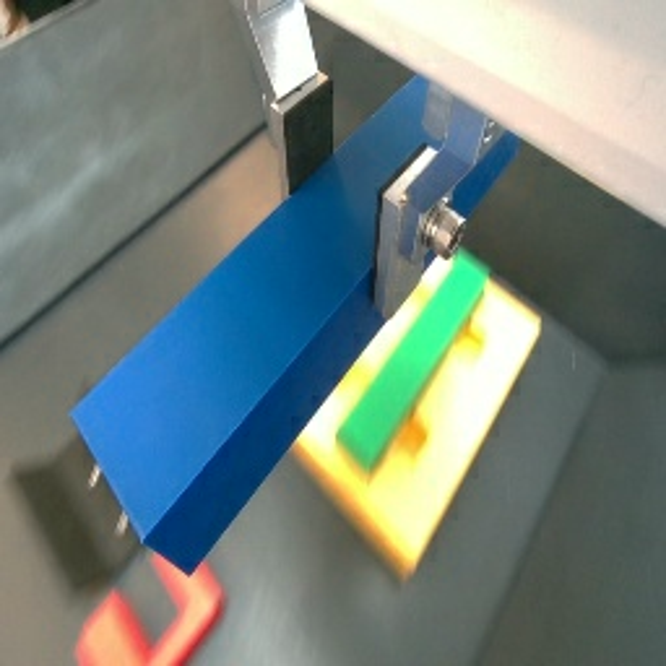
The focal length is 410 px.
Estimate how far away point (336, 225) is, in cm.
13.2
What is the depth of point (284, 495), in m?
0.401
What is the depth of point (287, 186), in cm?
13.8
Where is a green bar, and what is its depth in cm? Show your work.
Location: (368, 427)
Edges: (354, 453), (474, 258)
Size in pixels = sqrt((474 - 354)**2 + (453 - 258)**2) = 229 px
Real size ~ 20.3 cm
Distance = focal length * real size / size in pixels = 410 * 20.3 / 229 = 36.3 cm
